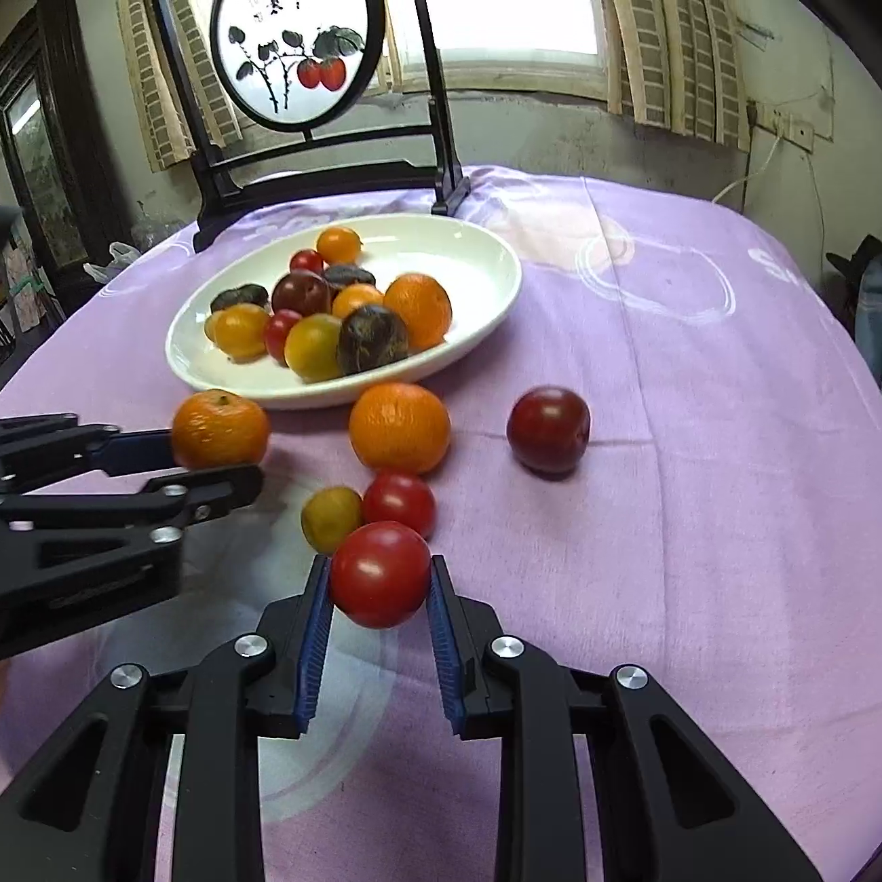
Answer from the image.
Q: Suppose the planner mirrors the frame horizontally. Which side, left or right, holds the black stand @ column 225, row 200? Format: JSON
A: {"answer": "right"}
Q: Between the purple cloth @ column 730, row 540 and the image centre, which has the smaller pixel x-coordinate, the object or the centre? Format: JSON
A: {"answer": "the centre"}
Q: Which vertical line of a 3x3 composition grid lies farther from the purple cloth @ column 730, row 540: right or left? Format: JSON
A: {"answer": "left"}
